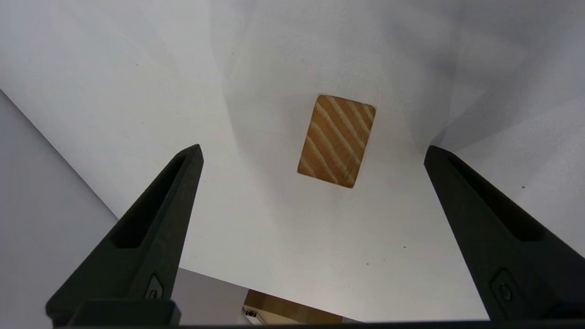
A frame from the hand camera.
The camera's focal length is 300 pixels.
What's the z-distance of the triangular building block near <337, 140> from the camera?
Approx. 0.124 meters
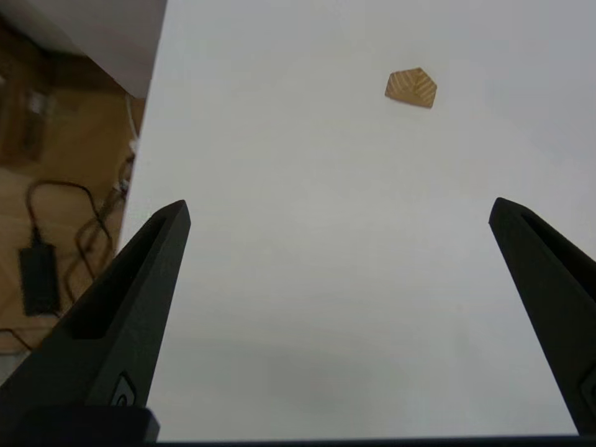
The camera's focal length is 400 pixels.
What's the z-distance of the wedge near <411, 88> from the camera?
Approx. 0.382 meters
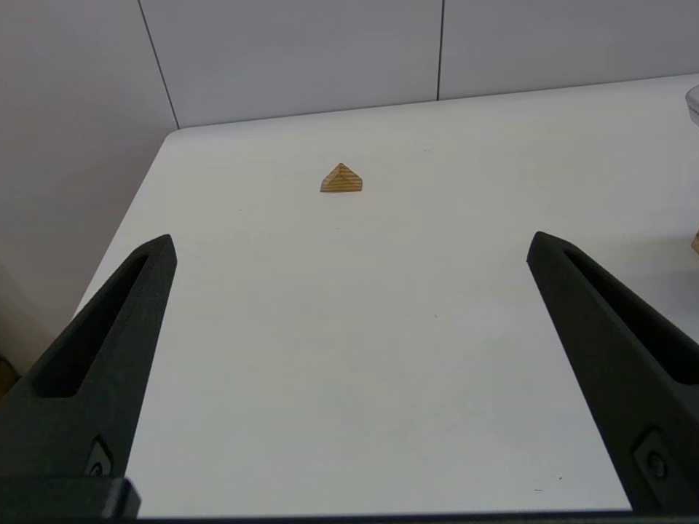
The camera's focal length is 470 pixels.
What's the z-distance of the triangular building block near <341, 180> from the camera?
Approx. 0.544 meters
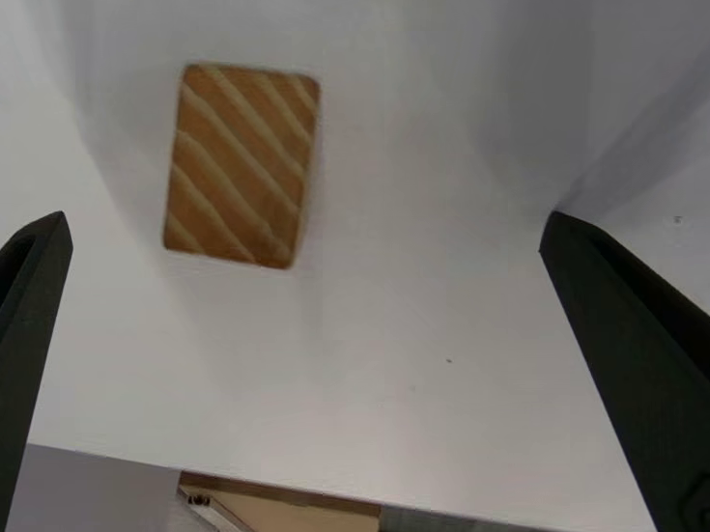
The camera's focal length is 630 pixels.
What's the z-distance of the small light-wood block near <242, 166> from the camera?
Approx. 0.113 meters
